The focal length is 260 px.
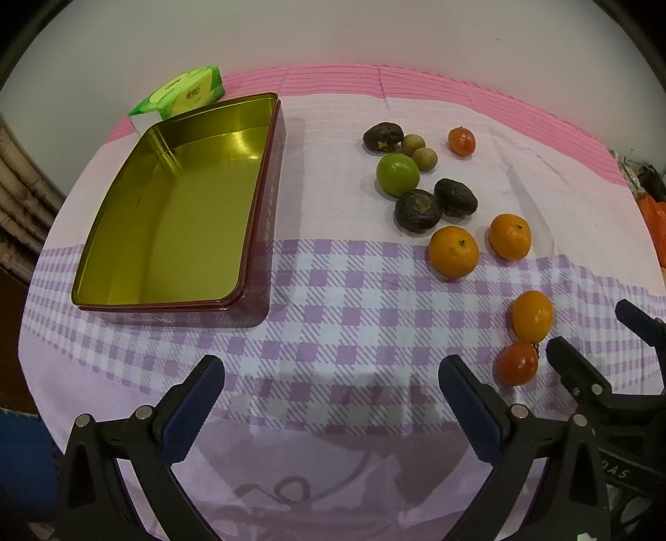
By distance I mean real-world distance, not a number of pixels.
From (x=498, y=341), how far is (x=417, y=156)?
0.179 m

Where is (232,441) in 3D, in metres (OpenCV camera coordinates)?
(-0.066, 0.107, 0.140)

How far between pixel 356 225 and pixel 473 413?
16.0cm

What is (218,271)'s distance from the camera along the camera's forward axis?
0.187 m

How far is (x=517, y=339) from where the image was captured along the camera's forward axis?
160 mm

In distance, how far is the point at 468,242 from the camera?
16.2 centimetres

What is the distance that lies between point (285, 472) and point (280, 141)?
270mm

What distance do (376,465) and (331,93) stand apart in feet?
1.367

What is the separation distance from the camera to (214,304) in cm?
12.6

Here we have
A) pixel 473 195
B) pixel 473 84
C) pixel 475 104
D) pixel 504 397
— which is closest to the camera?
pixel 504 397

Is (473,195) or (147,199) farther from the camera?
(147,199)

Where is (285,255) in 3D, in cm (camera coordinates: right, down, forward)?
(-3.5, -2.1, 19.1)

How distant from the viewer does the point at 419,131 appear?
251mm

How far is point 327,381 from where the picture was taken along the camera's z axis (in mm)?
156

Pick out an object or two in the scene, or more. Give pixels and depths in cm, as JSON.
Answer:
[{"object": "green tissue pack", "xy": [183, 94], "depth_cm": 24.2}, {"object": "empty dark-red toffee tin", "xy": [175, 217], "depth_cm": 21.0}]

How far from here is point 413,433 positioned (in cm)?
14.0

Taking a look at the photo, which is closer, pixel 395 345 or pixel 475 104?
pixel 395 345

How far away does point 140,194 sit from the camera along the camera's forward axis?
22.2cm
